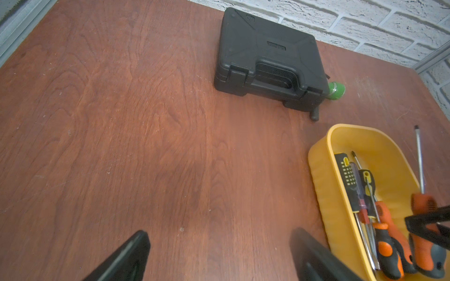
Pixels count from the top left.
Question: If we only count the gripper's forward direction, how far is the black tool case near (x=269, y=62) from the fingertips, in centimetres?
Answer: About 28.1 centimetres, forward only.

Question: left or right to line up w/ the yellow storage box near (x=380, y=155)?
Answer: Right for the yellow storage box.

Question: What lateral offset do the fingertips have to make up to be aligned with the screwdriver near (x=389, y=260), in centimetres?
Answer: That's 26.1 centimetres right.

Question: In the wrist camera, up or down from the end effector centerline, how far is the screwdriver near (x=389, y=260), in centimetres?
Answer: Approximately 17.2 centimetres down.

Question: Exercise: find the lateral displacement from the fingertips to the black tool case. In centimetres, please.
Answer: Should be 9.4 centimetres right.

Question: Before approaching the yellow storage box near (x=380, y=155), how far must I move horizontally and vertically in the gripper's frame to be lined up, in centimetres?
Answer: It's 31.2 centimetres right and 7.0 centimetres down in the gripper's frame.

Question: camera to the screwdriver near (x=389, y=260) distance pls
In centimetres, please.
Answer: Close to 24.3 centimetres.

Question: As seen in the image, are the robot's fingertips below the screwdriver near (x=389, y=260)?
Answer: No.

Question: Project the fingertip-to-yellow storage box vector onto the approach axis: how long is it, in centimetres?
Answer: About 20.4 centimetres.

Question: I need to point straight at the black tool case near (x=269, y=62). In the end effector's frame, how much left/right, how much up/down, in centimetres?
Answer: The alignment correction needed for the black tool case near (x=269, y=62) in the gripper frame is 9.4 centimetres right and 8.2 centimetres up.

